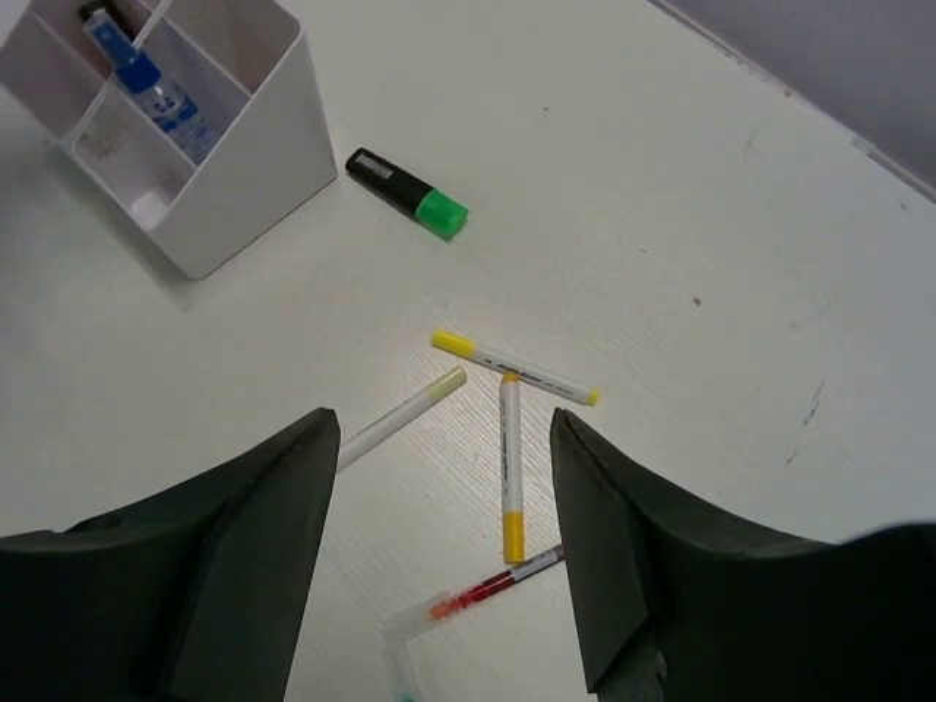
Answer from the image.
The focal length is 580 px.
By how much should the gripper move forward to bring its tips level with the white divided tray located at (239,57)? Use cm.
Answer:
34 cm
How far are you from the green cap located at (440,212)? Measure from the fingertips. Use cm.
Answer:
31 cm
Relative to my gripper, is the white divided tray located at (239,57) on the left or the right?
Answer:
left
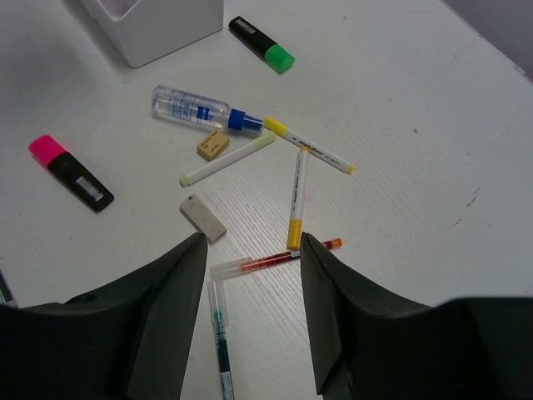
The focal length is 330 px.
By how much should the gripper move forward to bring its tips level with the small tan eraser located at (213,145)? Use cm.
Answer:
20 cm
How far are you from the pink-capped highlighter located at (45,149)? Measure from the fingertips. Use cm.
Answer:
31 cm
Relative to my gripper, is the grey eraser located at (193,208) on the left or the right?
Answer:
left
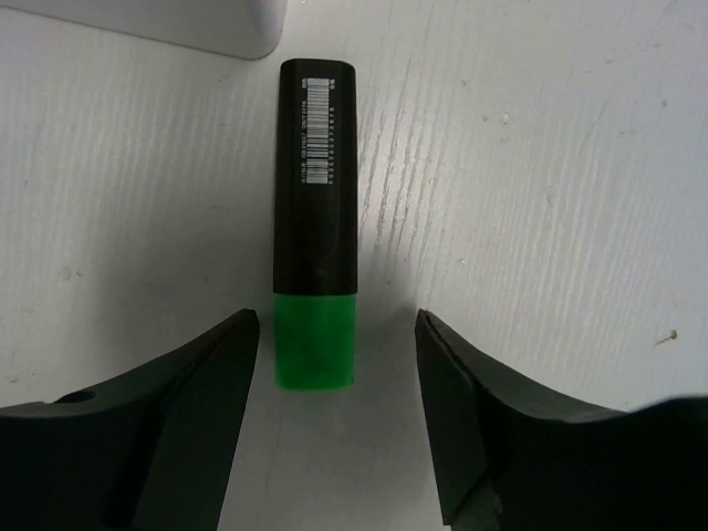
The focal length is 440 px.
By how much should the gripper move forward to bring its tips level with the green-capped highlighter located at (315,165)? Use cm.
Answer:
3 cm
